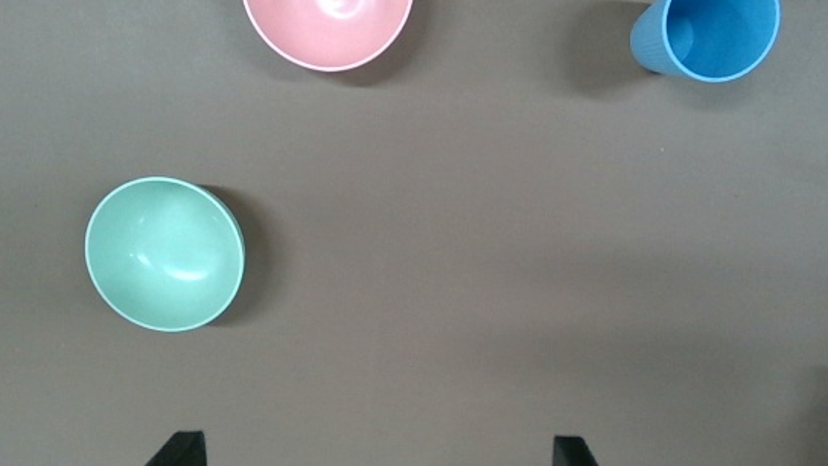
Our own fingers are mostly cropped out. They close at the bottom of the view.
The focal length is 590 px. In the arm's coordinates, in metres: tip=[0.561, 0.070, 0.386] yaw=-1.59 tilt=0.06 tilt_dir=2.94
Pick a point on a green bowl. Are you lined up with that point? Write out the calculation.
Green bowl: at (165, 245)
Spot straight below the gripper: (412, 224)
Error right in the image ≈ -0.231 m
Error up in the image ≈ -0.016 m
Image right, in the arm's axes = (cos(yaw), sin(yaw)) = (cos(-1.59), sin(-1.59)) = (-0.019, -1.000)
Image up, in the arm's axes = (-sin(yaw), cos(yaw)) = (1.000, -0.019)
Move = error right * image right + error up * image up = -0.231 * (-0.019, -1.000) + (-0.016) * (1.000, -0.019) = (-0.012, 0.231) m
Target = tip + move = (0.561, 0.070) + (-0.012, 0.231) = (0.549, 0.301) m
Length of the move = sqrt((-0.012)^2 + 0.231^2) = 0.231 m
Lined up (within 0.02 m)? 0.231 >= 0.02, so no
